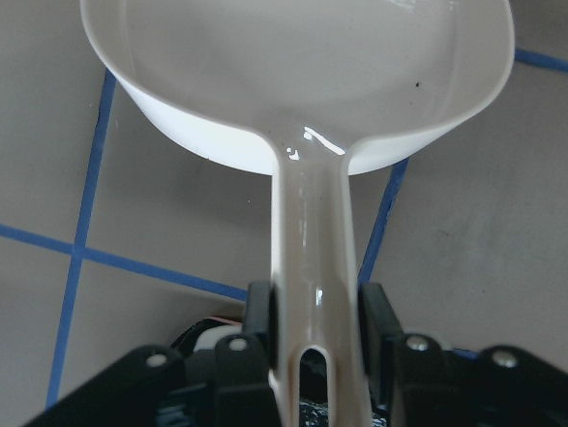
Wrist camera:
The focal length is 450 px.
the surface at x=353, y=264 camera distance: 15.3 cm
depth at the surface at x=477, y=233: 38.5 cm
the surface at x=475, y=245 z distance from camera: 38.7 cm
the surface at x=324, y=303 distance from lens: 15.1 cm
depth of the surface at x=189, y=180: 38.6 cm
real distance the surface at x=477, y=233 to the surface at x=475, y=245: 1.0 cm
distance from the surface at x=430, y=15 to the surface at x=559, y=273: 26.6 cm
